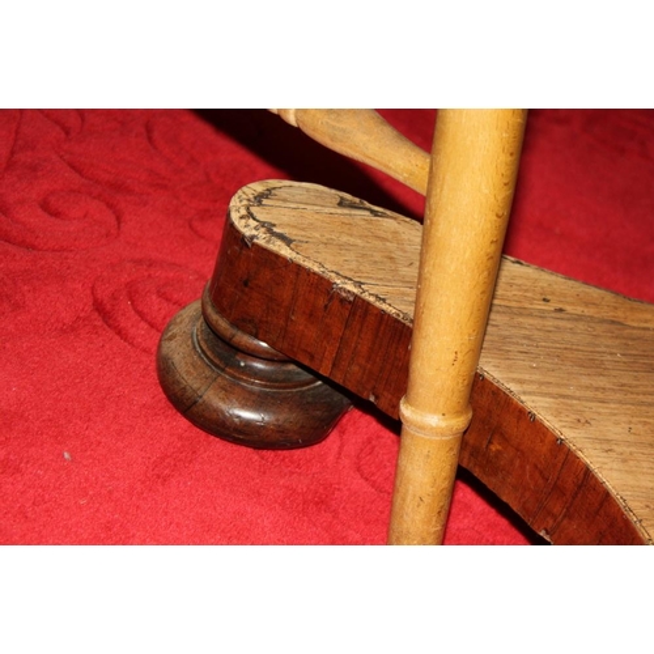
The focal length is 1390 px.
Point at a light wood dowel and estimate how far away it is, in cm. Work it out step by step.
Position in the image: (451, 306)
Edges: (412, 542), (483, 110)
Apparent size = √((483 - 412)² + (542 - 110)²) = 438 px
Physical size ≈ 17.7 cm
Depth = focal length · physical size / apparent size = 1390 · 17.7 / 438 = 56.2 cm
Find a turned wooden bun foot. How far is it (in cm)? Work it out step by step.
Position in the image: (242, 385)
Edges: (161, 340), (328, 432)
Apparent size = √((328 - 161)² + (432 - 340)²) = 191 px
Physical size ≈ 10.6 cm
Depth = focal length · physical size / apparent size = 1390 · 10.6 / 191 = 77.1 cm
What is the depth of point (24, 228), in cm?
88.6
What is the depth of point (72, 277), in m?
0.853
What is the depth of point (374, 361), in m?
0.697
